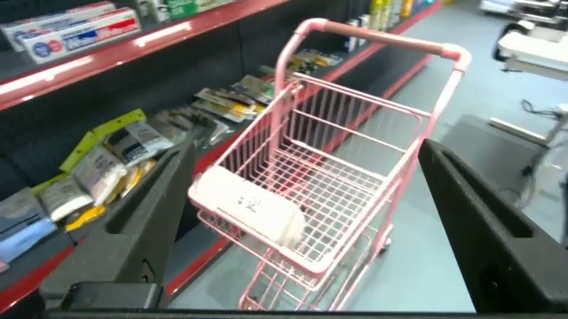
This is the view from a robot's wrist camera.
the white pack near (248, 206) size along longest axis:
226 mm
